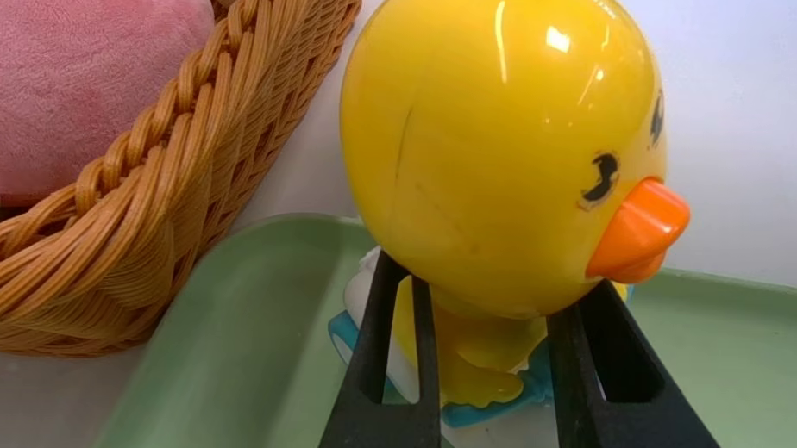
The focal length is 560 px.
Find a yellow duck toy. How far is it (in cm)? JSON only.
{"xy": [520, 208], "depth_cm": 9.1}
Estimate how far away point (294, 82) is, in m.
0.227
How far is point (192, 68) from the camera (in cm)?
12.3
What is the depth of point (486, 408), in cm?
14.2
